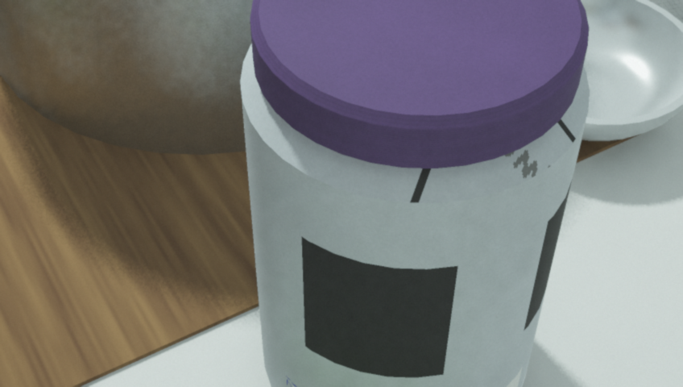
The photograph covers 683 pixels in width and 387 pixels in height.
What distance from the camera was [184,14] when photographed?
0.342 m

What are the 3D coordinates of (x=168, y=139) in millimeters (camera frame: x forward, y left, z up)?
(386, 64, 20)

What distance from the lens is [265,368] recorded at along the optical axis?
31.9 cm

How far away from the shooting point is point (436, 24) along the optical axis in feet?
0.752

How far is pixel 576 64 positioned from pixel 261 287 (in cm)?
10.8

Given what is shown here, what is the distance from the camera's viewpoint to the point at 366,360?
0.867ft

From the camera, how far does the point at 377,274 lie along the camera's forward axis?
0.783 ft

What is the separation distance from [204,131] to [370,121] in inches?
7.13

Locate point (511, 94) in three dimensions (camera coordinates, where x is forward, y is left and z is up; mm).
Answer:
(213, -35, 20)

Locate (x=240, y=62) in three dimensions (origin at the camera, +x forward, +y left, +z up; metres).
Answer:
(0.361, 0.035, 0.045)

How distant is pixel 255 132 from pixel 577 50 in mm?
73

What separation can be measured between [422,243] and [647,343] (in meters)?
0.139

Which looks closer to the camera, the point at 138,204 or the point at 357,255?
the point at 357,255

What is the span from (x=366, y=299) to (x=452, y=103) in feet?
0.189

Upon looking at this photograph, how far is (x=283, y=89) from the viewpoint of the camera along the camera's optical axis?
8.66 inches

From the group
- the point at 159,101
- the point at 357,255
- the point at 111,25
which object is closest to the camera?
the point at 357,255

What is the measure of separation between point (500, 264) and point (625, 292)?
12.3 centimetres

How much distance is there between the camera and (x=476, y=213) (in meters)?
0.225

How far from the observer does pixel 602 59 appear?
42.5 cm

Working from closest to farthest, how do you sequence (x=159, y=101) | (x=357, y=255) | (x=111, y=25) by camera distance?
(x=357, y=255) < (x=111, y=25) < (x=159, y=101)

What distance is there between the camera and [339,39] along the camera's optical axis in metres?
0.225

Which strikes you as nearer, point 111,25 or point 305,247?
point 305,247

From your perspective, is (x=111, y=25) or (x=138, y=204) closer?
(x=111, y=25)
